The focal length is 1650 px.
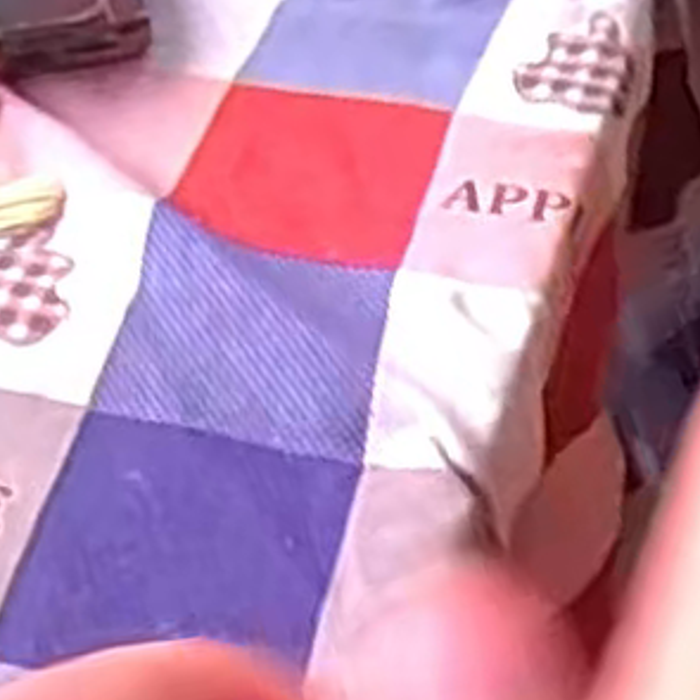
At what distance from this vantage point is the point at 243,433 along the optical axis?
0.42 meters

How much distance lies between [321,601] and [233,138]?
0.17m

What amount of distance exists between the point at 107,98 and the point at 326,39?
3.02 inches

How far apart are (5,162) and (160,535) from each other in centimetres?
15.6

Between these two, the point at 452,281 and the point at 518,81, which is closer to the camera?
the point at 452,281

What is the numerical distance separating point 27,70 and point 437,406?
19.9 centimetres

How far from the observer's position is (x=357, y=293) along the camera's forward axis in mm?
453

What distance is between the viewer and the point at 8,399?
1.413 ft

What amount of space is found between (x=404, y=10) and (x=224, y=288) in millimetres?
159

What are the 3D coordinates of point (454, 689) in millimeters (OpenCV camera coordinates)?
(8, 27, 130)

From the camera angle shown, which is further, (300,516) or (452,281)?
(452,281)

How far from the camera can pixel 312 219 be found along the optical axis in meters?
0.48

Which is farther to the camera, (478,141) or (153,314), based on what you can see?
(478,141)

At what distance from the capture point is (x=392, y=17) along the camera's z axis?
21.88 inches

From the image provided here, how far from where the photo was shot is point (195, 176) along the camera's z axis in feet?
1.62

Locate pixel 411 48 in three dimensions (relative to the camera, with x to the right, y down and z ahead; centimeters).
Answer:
(2.1, -10.0, 54.7)

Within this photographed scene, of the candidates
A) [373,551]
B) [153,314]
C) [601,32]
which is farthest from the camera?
[601,32]

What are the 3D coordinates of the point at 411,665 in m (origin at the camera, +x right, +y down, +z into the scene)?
(0.005, 0.025, 0.132)

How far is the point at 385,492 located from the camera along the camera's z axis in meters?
0.40

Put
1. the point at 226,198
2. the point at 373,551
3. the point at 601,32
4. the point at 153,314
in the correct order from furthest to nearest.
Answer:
the point at 601,32, the point at 226,198, the point at 153,314, the point at 373,551

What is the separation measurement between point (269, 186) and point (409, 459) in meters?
0.12

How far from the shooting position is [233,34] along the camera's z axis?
555 millimetres

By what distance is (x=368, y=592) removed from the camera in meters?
0.38
